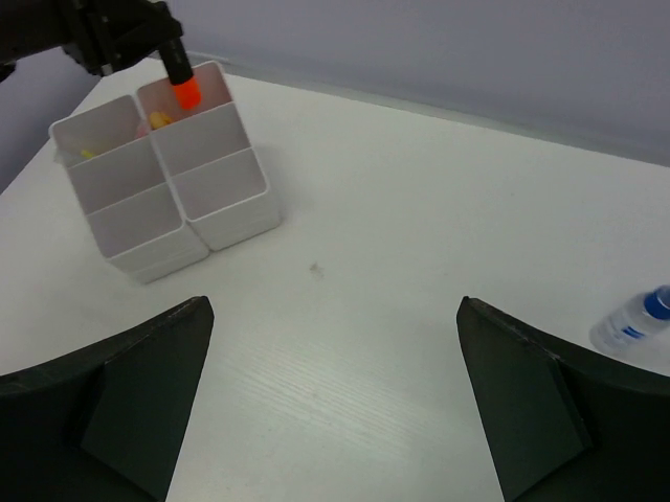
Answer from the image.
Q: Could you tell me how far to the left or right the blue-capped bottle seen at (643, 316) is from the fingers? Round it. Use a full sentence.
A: With respect to the gripper tips, the lateral displacement of the blue-capped bottle seen at (643, 316) is 24 centimeters to the right.
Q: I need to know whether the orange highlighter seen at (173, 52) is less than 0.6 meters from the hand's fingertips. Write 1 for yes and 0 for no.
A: 1
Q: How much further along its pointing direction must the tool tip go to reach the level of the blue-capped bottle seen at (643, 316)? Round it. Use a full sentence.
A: To be level with the blue-capped bottle seen at (643, 316), the gripper must still advance 9 centimeters.
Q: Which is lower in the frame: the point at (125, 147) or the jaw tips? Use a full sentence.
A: In the frame, the jaw tips appear lower than the point at (125, 147).
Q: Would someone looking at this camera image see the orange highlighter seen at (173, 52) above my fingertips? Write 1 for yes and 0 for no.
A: 1.
